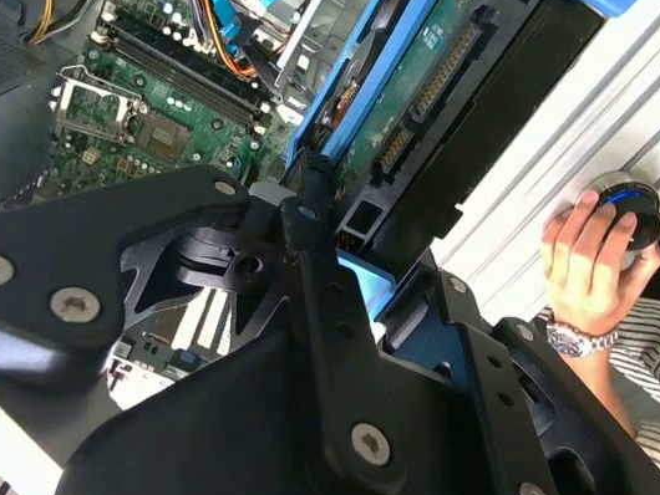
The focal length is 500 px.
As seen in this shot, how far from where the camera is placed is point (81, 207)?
83mm

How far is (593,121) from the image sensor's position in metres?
0.449

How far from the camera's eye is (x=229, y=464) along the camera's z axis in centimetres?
6.1

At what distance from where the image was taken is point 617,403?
633mm

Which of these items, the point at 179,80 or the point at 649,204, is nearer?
the point at 179,80

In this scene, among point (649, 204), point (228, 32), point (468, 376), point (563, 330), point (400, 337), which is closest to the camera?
point (468, 376)

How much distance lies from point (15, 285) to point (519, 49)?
0.098m

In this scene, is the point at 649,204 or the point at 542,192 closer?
the point at 649,204

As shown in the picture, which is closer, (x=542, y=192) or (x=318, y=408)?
(x=318, y=408)

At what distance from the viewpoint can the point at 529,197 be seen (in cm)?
49.6

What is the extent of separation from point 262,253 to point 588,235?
1.391 feet

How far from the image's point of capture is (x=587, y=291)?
475 millimetres

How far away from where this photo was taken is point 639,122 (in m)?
0.448

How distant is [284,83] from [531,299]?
404 mm

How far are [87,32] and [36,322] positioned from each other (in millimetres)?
433

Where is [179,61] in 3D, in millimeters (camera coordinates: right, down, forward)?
(-126, -156, 406)

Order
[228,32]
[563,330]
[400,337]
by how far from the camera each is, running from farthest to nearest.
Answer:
[563,330], [228,32], [400,337]

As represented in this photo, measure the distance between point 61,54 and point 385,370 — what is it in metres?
0.447

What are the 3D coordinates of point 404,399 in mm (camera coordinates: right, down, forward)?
(12, 25, 83)

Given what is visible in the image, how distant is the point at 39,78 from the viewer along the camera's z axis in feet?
1.228

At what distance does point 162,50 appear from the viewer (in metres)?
0.402

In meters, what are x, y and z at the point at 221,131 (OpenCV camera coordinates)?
(-0.100, -0.107, 0.448)

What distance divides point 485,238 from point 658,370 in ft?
1.434
